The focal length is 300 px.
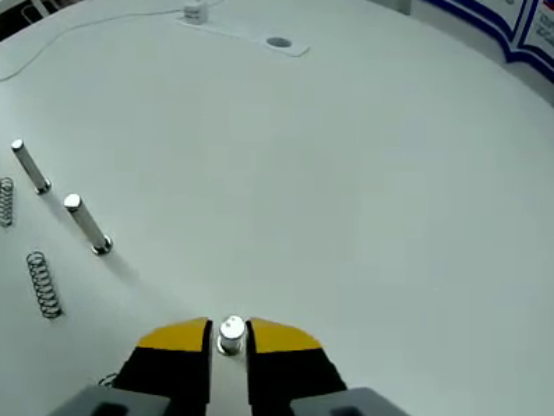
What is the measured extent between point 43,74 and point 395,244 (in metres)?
0.522

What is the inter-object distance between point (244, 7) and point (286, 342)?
2.108 ft

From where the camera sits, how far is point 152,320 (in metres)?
0.170

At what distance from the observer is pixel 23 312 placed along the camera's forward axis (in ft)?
0.480

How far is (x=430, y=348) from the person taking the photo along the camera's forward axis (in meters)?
0.183

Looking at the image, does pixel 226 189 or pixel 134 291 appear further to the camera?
pixel 226 189

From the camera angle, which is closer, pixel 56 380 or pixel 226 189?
pixel 56 380

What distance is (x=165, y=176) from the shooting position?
0.780 ft

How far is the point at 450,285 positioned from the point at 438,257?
2.7 cm

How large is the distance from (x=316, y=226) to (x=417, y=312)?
108mm

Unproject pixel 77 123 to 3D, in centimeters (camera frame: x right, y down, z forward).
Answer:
(-21.9, -9.2, 26.2)

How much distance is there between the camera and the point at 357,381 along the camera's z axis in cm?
16.6

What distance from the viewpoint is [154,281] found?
0.185 meters

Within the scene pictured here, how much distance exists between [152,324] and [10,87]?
0.448 metres

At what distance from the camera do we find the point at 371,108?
34.2 centimetres

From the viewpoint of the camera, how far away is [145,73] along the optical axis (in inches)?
12.97

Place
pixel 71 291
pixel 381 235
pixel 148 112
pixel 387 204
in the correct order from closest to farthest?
pixel 71 291
pixel 381 235
pixel 387 204
pixel 148 112

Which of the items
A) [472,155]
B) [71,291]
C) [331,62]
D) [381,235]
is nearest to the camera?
[71,291]

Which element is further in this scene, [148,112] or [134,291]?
[148,112]

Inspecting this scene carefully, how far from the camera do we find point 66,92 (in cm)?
29.3

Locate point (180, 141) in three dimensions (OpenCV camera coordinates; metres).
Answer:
(-0.091, -0.063, 0.264)

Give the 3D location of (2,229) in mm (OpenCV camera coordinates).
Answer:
(-239, 27, 175)

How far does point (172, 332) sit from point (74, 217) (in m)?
0.114
